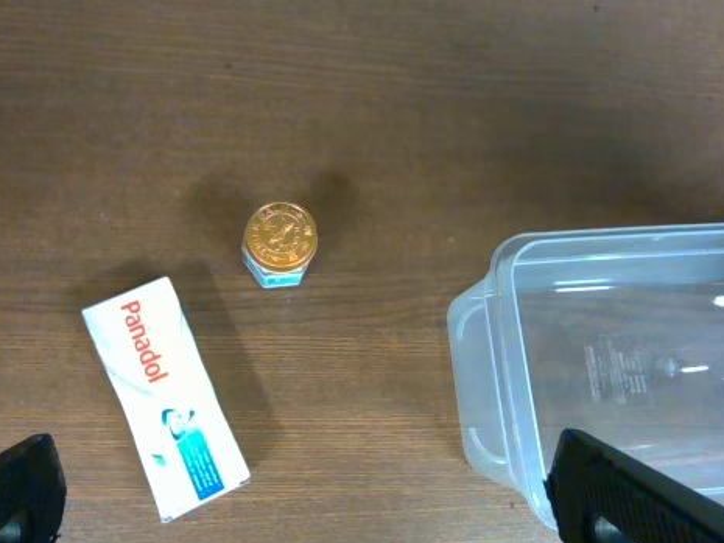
Query: Along the gripper's axis, how far is the box @ (139, 325) ahead of the jaws (cm)? Roughly is fine. Reply in plain English.
Result: To be level with the box @ (139, 325), the gripper must still advance 17 cm.
Query: Along the gripper's axis, how far is the small gold-lidded jar @ (281, 232) ahead of the jaws (cm)? Roughly is fine. Reply in plain English.
Result: To be level with the small gold-lidded jar @ (281, 232), the gripper must still advance 19 cm.
Query: Tell me if the tool tip is pointed at the small gold-lidded jar @ (281, 232) with no more than 2 cm of miss. Return a boolean.
Result: False
Query: Does the end effector need a leftward or rightward shift to align with the box @ (139, 325)? Reply in plain English.
Result: Measured against the claw, the box @ (139, 325) lies left.
